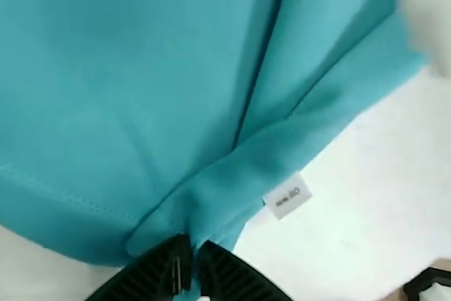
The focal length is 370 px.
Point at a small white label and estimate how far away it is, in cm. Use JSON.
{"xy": [287, 196], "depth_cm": 14.7}
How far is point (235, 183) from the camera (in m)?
0.131
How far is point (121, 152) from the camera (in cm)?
13.3
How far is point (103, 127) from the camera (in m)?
0.128
